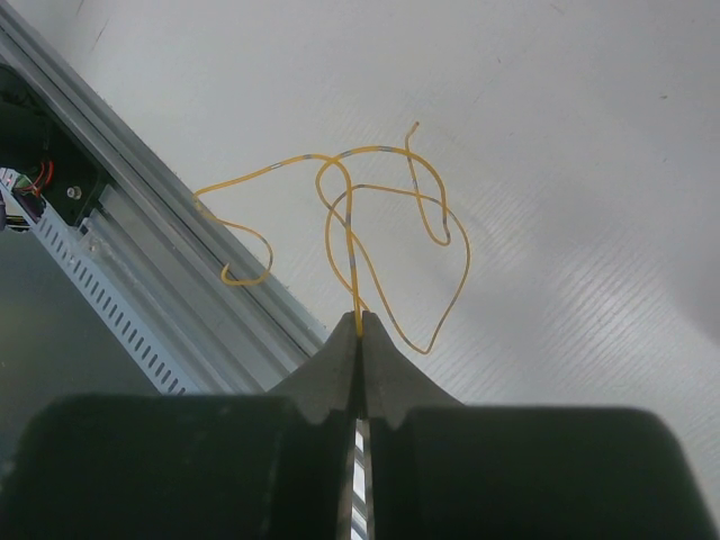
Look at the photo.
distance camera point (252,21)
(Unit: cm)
Approximately 35 cm.
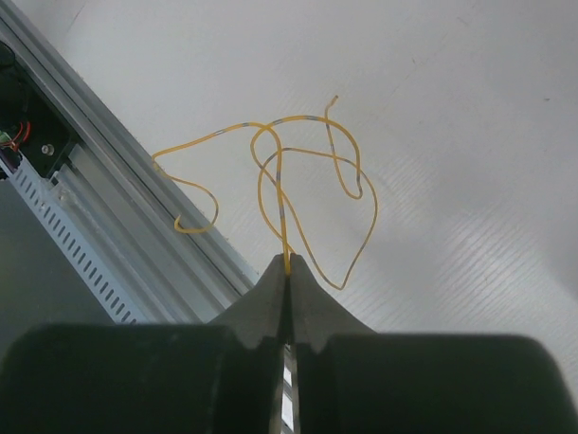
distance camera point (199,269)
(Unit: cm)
Approximately 37 cm.
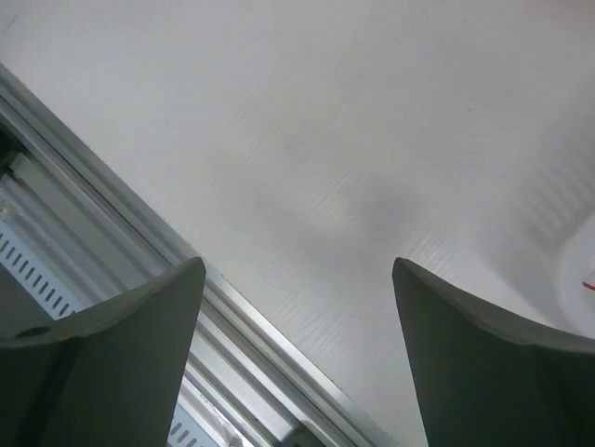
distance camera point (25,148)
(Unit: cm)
Approximately 39 cm.
